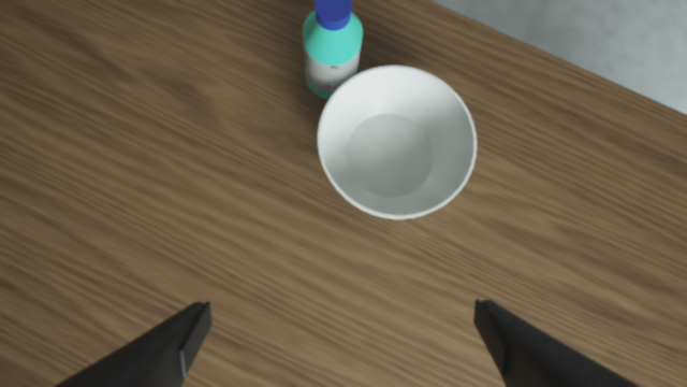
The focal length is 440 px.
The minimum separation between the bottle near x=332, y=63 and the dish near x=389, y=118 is 0.006 m.
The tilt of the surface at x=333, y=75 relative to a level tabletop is 90 degrees.
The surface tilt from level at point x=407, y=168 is 0 degrees.
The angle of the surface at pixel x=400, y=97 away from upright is 38 degrees.
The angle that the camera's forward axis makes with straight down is 12 degrees.
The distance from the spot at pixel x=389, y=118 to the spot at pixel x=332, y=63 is 0.099 m.
